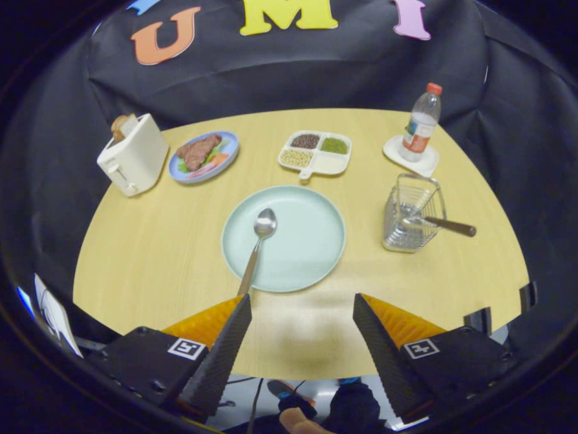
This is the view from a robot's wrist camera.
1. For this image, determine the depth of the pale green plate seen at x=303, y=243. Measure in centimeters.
33.9 centimeters
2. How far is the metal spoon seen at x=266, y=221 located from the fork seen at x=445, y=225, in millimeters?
279 millimeters
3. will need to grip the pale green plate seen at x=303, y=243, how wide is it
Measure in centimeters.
20.6 centimeters
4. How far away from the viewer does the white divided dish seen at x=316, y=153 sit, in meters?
0.473 meters
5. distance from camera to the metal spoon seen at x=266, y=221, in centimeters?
35.4 centimeters
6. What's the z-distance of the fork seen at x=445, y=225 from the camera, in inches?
8.4 inches
